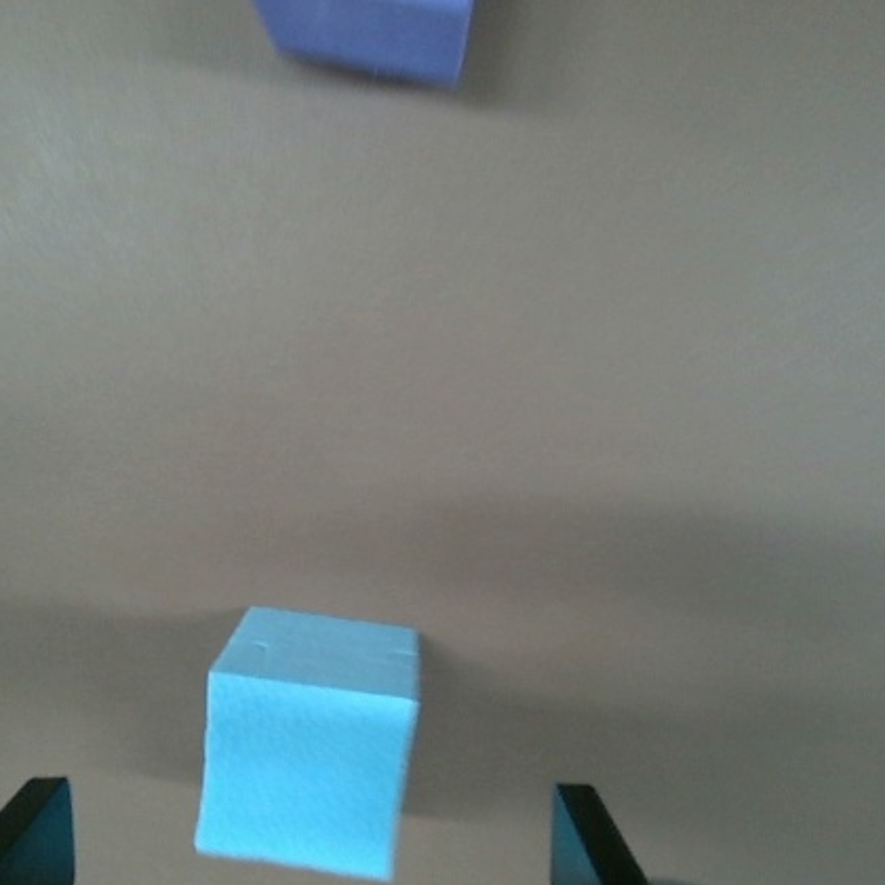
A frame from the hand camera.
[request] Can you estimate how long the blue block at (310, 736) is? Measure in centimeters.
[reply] It measures roughly 8.2 cm.
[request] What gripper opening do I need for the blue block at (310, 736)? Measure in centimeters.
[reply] About 5.8 cm.
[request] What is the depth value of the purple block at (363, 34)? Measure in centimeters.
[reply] Looks like 22.6 cm.
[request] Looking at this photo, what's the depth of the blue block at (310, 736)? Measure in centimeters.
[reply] About 23.0 cm from the camera.
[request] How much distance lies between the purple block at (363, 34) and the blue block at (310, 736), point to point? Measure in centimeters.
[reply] It comes to 19.7 cm.
